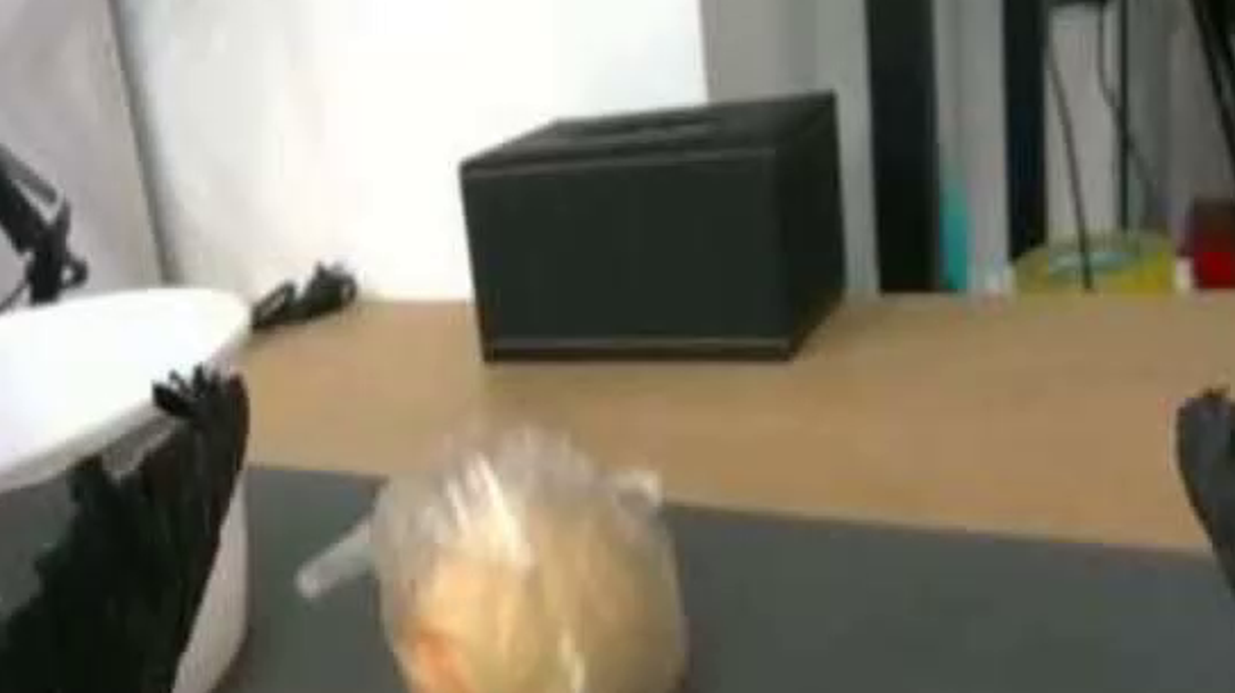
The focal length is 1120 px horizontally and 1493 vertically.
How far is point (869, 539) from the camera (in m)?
0.42
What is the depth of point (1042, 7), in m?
1.26
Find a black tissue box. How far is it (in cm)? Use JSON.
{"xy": [667, 230], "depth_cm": 61.6}
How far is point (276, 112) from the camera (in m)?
0.92
